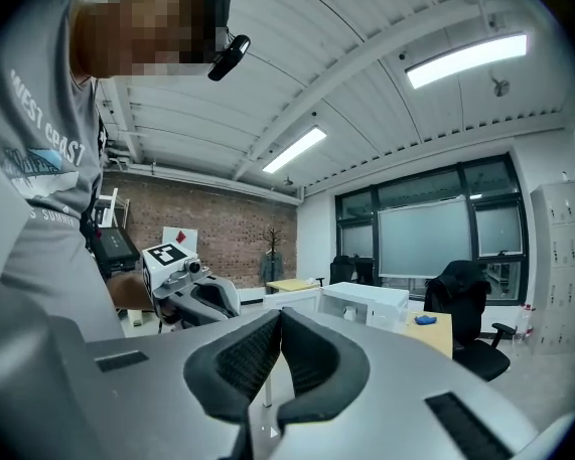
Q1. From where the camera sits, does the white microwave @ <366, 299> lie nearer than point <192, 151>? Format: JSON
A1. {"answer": true}

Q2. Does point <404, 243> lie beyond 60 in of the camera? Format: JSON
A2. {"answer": true}

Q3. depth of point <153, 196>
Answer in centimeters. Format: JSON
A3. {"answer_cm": 229.9}

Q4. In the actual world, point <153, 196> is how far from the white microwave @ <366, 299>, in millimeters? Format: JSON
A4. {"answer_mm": 3484}

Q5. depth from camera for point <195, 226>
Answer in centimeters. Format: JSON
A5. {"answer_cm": 276.5}

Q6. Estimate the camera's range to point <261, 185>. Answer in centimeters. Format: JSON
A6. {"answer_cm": 386.4}

